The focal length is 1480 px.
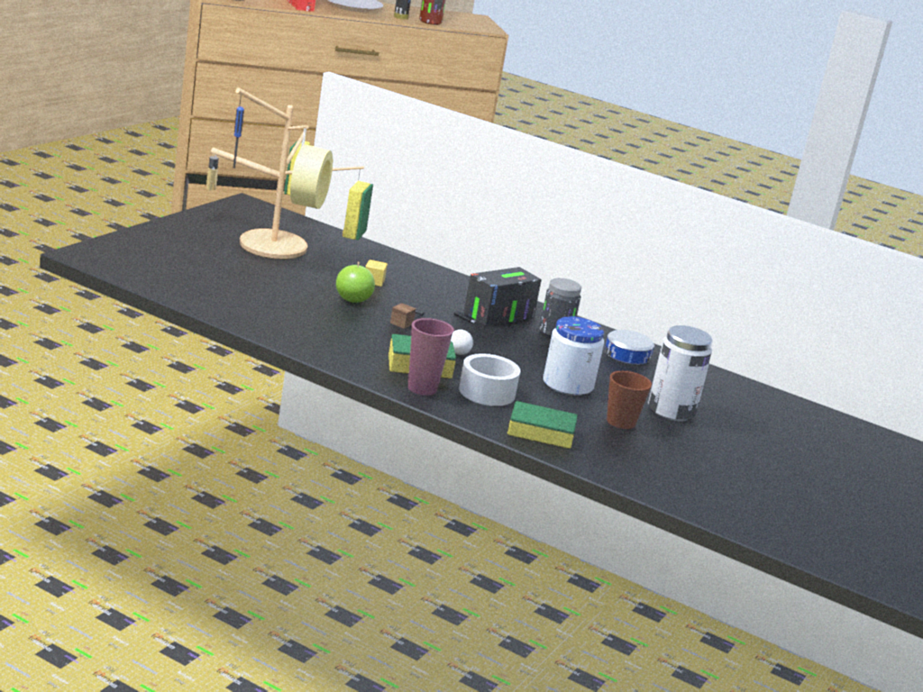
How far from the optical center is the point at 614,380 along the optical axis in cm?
242.1

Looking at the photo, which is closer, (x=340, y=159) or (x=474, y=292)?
(x=474, y=292)

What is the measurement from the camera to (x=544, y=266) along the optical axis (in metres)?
3.152

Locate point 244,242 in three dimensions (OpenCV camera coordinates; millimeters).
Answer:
(-417, -199, 2852)

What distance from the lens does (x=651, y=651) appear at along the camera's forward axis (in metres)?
3.024

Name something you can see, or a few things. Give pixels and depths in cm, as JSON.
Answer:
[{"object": "battery", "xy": [212, 173], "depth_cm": 289.2}, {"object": "block", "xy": [377, 271], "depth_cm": 278.7}]

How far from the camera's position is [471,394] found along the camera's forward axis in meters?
2.407

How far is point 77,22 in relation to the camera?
524.9cm

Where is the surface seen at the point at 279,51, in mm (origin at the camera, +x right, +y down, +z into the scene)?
(-510, -826, 4163)

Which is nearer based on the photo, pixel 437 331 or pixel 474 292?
pixel 437 331

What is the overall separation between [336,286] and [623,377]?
0.580 meters

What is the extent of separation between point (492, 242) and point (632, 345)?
0.643 metres

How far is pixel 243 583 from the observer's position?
300.6cm

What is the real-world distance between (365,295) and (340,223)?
2.417 feet

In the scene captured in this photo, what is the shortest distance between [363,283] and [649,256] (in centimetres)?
66.5

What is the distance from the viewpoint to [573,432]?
7.543ft

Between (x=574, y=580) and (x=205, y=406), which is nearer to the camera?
(x=574, y=580)

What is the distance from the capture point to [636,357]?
8.674 ft
